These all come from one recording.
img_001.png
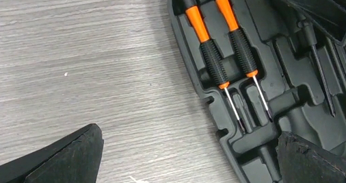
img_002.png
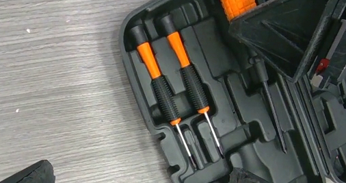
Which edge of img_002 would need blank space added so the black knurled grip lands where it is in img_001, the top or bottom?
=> Bottom
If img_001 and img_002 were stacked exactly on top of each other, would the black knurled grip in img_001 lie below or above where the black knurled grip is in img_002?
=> Above
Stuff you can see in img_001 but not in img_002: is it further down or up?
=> Down
